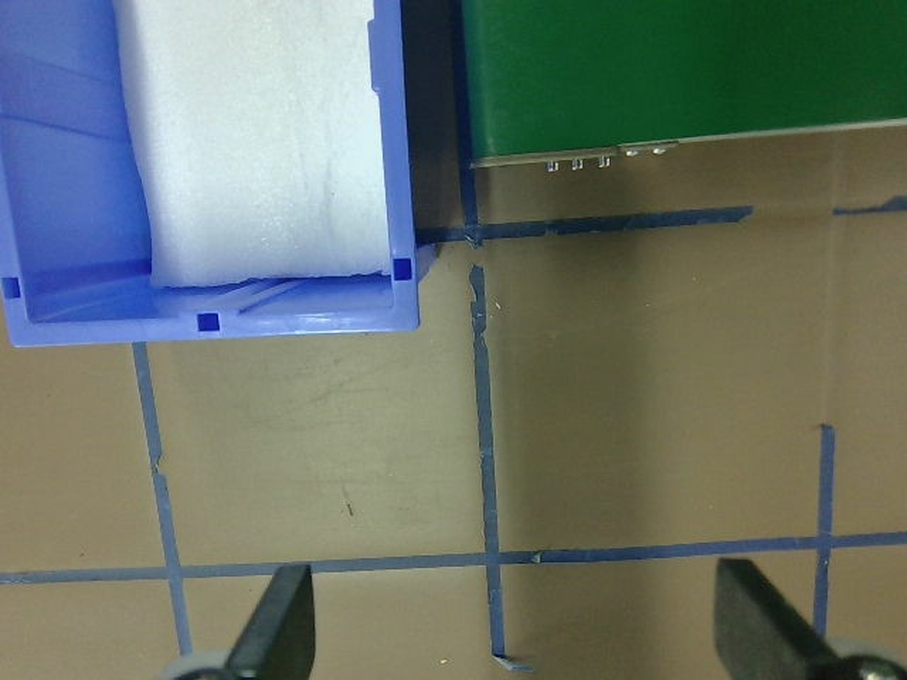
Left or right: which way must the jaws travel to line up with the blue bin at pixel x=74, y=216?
Left

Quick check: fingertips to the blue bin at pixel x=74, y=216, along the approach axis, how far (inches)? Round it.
8 in

